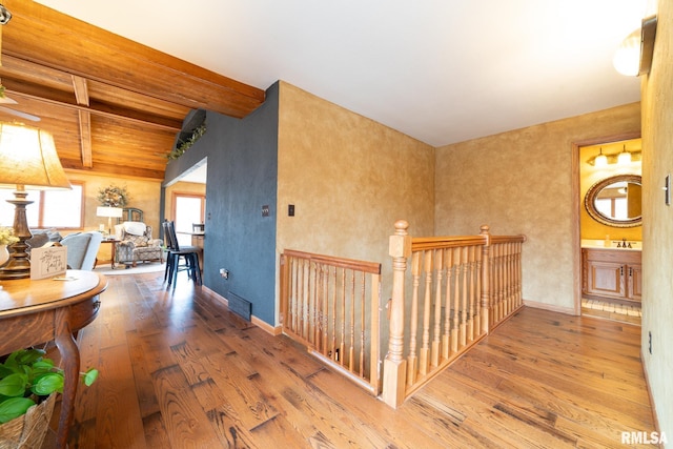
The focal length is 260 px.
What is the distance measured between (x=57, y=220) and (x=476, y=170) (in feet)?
30.7

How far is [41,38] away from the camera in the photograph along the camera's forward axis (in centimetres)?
178

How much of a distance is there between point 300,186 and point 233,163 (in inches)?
48.1

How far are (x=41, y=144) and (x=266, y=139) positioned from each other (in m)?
1.69

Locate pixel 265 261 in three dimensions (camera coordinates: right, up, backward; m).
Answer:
(-0.71, -0.37, -2.64)

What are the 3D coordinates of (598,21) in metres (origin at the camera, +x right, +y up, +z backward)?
(1.76, 1.36, -1.76)

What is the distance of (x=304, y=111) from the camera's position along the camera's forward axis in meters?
2.72

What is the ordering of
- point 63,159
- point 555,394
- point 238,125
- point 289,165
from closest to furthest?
point 555,394
point 289,165
point 238,125
point 63,159

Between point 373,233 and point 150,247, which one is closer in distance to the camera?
point 373,233

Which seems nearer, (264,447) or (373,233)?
(264,447)

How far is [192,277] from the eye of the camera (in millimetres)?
4633

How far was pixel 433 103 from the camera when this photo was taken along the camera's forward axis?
301cm

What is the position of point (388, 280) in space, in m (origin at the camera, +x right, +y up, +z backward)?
(0.73, -0.78, -3.69)

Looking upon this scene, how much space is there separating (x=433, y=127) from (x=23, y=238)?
4067 millimetres

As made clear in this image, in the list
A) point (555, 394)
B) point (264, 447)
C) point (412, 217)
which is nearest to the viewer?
point (264, 447)

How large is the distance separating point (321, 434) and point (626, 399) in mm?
1870

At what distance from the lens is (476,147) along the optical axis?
13.3ft

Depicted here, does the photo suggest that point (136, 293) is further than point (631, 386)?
Yes

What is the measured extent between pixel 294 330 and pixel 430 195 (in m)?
3.23

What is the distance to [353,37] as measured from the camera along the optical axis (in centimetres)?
196

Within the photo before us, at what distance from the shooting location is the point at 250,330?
8.45 ft

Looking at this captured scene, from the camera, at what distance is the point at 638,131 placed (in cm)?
281

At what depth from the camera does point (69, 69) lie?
6.61ft
